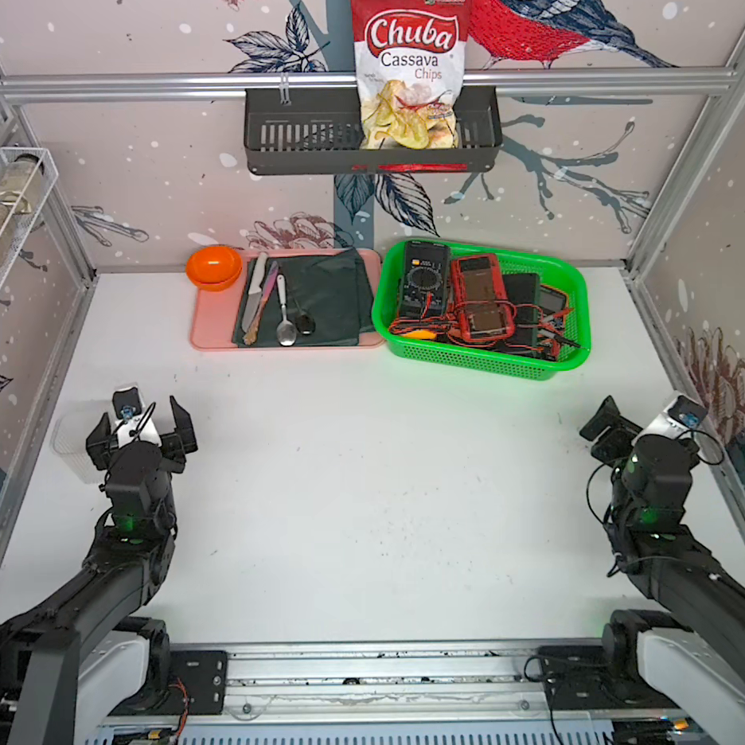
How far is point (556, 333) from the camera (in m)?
1.02
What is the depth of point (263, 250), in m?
1.24
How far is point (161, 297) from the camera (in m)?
1.19
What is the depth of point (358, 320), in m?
1.13
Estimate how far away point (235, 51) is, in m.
0.93
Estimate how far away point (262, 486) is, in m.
0.93
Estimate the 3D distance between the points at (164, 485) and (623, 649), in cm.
56.6
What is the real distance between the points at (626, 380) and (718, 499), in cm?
23.5
